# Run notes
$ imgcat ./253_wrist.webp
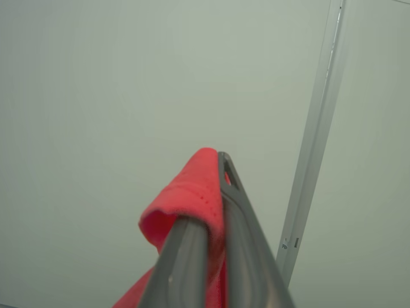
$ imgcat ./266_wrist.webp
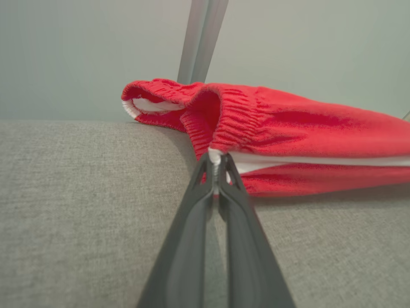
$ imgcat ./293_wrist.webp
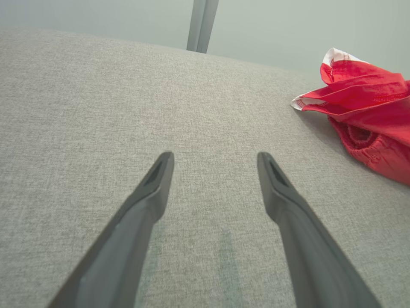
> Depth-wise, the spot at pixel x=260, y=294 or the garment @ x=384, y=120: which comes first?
The spot at pixel x=260, y=294.
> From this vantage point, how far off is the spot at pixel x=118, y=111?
19.8 cm.
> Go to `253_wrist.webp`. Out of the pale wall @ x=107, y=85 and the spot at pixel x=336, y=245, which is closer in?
The pale wall @ x=107, y=85.
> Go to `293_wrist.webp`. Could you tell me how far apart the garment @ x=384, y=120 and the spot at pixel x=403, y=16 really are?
81.6 cm.
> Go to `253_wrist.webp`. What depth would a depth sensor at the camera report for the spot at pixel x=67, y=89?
56.3 cm.
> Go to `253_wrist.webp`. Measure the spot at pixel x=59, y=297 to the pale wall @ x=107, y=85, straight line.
73.5 cm.
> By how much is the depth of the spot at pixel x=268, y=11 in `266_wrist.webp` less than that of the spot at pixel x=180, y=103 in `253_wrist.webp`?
16.0 cm.
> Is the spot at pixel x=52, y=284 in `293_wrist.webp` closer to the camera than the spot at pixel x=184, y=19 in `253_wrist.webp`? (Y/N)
Y.
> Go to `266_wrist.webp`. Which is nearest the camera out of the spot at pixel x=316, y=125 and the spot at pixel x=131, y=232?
The spot at pixel x=131, y=232.
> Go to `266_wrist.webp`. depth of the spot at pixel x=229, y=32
42.2 cm.
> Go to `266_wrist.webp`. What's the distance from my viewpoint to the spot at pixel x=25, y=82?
37.5 cm.
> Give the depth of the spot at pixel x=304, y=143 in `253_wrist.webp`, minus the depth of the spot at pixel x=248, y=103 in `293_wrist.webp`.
32.8 cm.
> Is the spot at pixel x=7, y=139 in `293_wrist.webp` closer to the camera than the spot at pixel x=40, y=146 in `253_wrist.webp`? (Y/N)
Y.
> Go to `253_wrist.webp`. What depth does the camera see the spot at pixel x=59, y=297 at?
71.1 cm.
